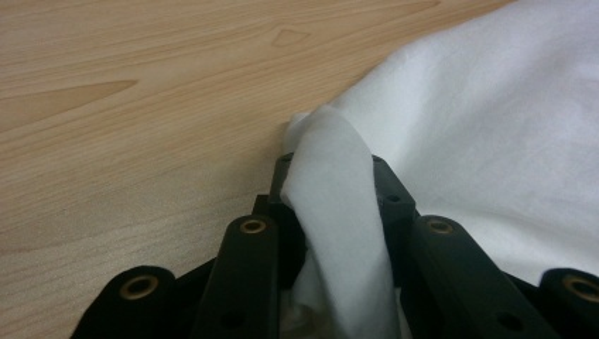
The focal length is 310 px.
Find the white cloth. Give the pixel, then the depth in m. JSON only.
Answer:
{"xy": [496, 106], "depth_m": 0.139}

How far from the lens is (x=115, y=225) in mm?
101

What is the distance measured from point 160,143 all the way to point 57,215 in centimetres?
4.1

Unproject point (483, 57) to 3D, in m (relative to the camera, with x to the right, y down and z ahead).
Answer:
(0.095, -0.057, 0.156)

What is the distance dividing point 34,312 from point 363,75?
14.9cm

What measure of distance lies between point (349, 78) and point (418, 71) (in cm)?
3.1

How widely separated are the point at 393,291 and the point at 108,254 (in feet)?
0.284

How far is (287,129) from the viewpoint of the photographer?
0.412 feet

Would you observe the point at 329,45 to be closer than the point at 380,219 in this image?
No

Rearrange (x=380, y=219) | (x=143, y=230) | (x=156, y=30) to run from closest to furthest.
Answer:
(x=380, y=219) → (x=143, y=230) → (x=156, y=30)

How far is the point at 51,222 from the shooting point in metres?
0.099

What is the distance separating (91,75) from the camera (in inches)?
5.06

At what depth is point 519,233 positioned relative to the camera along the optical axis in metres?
0.099

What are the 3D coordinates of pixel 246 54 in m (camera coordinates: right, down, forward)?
(-0.024, -0.054, 0.145)

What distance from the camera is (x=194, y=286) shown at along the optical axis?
65mm

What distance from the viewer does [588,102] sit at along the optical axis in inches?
5.95

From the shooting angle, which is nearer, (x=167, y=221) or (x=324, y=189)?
(x=324, y=189)

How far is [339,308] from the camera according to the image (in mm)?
67
